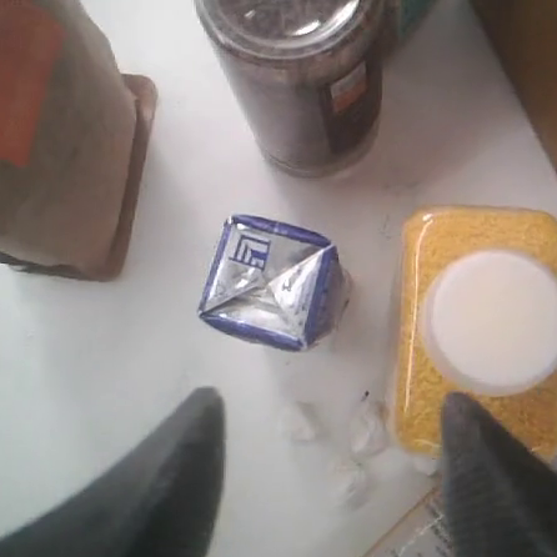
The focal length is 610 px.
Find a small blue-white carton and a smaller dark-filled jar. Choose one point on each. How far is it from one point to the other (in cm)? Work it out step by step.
Small blue-white carton: at (269, 281), depth ≈ 23.2 cm
Smaller dark-filled jar: at (294, 76), depth ≈ 23.5 cm
Offset across the image ≈ 7.9 cm
Depth offset = 23.5 − 23.2 = 0.3 cm
Distance = √(offset across the image² + depth offset²) = √(7.9² + 0.3²) = 7.9 cm
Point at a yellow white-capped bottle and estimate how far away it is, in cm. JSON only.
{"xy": [482, 332], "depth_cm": 16.4}
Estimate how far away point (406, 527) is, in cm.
29.5
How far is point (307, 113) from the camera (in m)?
0.26
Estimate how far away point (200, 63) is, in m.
0.37
